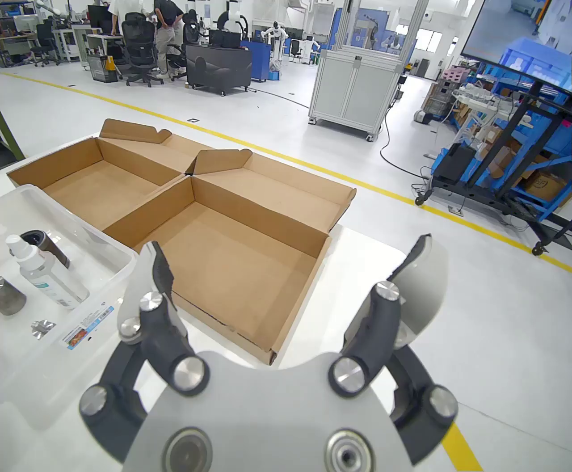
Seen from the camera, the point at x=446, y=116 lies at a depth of 334 cm.
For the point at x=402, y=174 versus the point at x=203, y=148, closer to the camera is the point at x=203, y=148.
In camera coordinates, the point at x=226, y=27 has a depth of 265 cm.
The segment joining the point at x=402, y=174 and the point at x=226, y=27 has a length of 291 cm.
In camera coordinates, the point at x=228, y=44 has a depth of 276 cm.
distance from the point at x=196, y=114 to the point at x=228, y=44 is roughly 125 cm
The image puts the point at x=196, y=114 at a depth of 240 cm.
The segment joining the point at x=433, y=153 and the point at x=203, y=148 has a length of 274 cm.
